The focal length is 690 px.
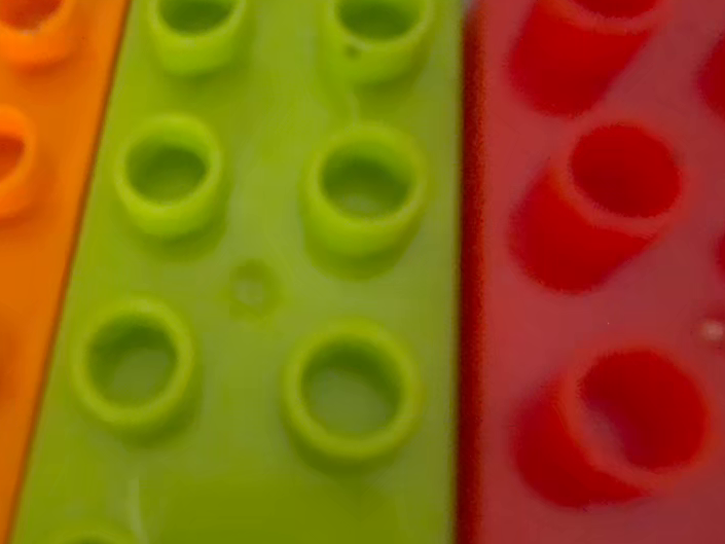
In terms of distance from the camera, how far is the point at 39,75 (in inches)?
2.53

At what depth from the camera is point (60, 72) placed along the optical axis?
0.07m

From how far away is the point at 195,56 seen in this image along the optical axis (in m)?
0.06

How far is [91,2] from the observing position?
6.8 centimetres

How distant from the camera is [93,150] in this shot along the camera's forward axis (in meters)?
0.06
